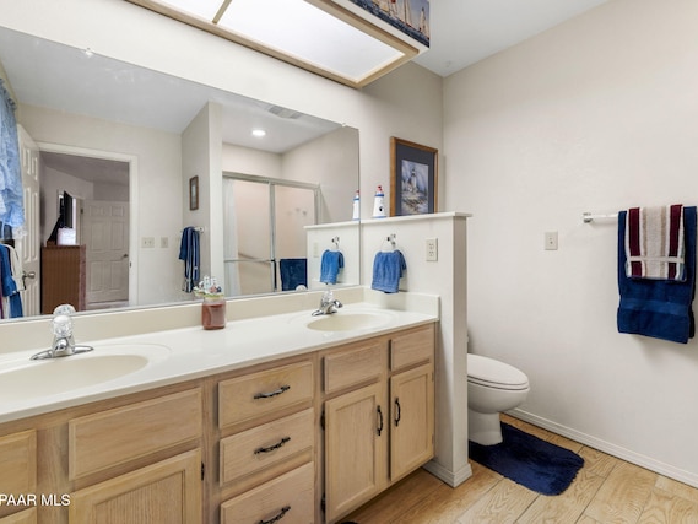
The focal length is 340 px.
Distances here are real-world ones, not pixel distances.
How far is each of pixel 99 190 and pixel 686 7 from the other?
2.77 m

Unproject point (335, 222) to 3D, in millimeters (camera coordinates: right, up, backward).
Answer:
(-86, 239, -2039)

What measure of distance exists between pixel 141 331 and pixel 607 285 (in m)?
2.34

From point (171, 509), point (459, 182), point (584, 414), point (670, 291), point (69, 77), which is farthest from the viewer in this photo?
point (459, 182)

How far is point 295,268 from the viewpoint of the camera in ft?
6.12

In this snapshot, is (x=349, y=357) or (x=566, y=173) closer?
(x=349, y=357)

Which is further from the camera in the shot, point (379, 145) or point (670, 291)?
point (379, 145)

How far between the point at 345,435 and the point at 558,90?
2.28 m

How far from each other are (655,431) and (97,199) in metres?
2.82

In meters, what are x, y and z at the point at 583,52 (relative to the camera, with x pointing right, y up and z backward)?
(1.35, 1.22, -1.98)

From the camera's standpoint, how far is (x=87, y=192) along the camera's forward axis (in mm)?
1251

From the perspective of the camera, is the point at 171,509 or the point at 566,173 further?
the point at 566,173

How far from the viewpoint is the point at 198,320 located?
144 centimetres

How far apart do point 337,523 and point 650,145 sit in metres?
2.34

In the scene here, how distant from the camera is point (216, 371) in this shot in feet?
3.10

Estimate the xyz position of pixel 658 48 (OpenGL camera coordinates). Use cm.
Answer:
(156, 108, -174)

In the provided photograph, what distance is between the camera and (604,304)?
6.33 ft

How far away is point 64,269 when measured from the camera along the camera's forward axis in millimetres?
1215

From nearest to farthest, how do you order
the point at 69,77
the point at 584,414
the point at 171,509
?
the point at 171,509, the point at 69,77, the point at 584,414

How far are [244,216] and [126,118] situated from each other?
2.02 ft

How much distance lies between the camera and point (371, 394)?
1.37 metres

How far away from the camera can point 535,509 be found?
1.49 meters

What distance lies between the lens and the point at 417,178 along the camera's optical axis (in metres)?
2.48
